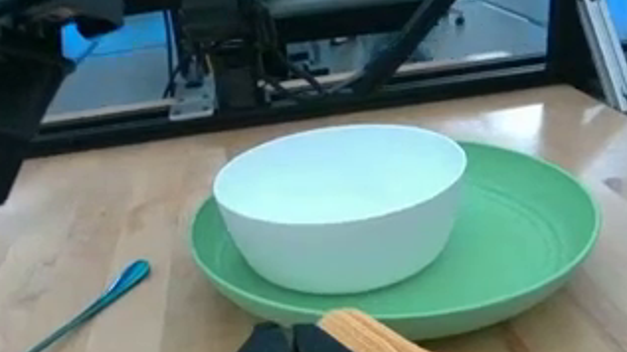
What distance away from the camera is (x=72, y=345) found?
0.368m

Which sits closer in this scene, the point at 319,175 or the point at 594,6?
the point at 319,175

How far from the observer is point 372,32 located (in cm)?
111.7

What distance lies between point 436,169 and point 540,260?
0.277 ft

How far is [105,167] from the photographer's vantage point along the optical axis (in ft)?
2.175

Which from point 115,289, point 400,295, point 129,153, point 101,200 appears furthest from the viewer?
point 129,153

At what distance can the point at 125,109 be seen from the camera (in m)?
0.790

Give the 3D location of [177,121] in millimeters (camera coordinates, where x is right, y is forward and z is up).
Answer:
(-157, 728, 61)

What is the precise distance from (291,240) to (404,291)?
78mm

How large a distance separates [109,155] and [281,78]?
218mm

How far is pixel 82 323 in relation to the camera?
391mm

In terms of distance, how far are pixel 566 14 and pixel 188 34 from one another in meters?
0.406

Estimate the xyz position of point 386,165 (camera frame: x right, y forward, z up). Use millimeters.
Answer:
(49, 457, 6)

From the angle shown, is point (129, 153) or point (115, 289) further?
point (129, 153)

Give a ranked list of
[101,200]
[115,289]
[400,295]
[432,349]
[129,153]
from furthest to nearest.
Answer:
[129,153]
[101,200]
[115,289]
[400,295]
[432,349]

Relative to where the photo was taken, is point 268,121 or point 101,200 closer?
point 101,200

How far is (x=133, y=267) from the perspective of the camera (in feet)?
1.466

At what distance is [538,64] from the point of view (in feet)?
2.594

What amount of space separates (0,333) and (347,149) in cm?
26.7

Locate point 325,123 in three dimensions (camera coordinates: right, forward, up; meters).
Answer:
(0.011, 0.729, 0.057)

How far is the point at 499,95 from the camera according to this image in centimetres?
75.2

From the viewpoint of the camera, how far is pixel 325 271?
0.363 metres

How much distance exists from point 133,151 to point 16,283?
0.281 metres
